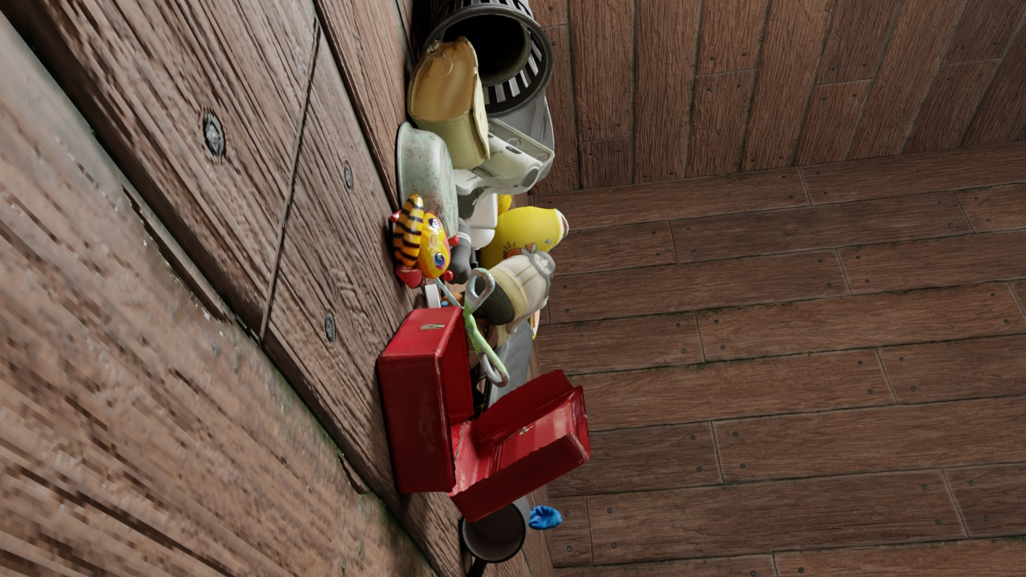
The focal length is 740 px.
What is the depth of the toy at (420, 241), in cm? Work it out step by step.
Edges: (416, 193), (416, 287)
Real size across the line of sight ≈ 8.8 cm
Size in pixels = 287 − 193 = 94 px
Distance = focal length × real size ÷ size in pixels = 740 × 8.8 ÷ 94 = 69.3 cm
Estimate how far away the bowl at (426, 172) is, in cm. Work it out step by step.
Edges: (403, 122), (451, 237)
Real size across the line of sight ≈ 13.3 cm
Size in pixels = √((451 − 403)² + (237 − 122)²) = 125 px
Distance = focal length × real size ÷ size in pixels = 740 × 13.3 ÷ 125 = 78.7 cm
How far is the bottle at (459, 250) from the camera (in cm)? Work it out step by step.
Edges: (464, 220), (456, 284)
Real size across the line of sight ≈ 8.2 cm
Size in pixels = √((464 − 456)² + (284 − 220)²) = 64 px
Distance = focal length × real size ÷ size in pixels = 740 × 8.2 ÷ 64 = 94.8 cm
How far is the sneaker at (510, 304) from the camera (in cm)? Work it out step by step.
Edges: (477, 323), (552, 257)
Real size across the line of sight ≈ 12.9 cm
Size in pixels = √((552 − 477)² + (323 − 257)²) = 100 px
Distance = focal length × real size ÷ size in pixels = 740 × 12.9 ÷ 100 = 95.5 cm
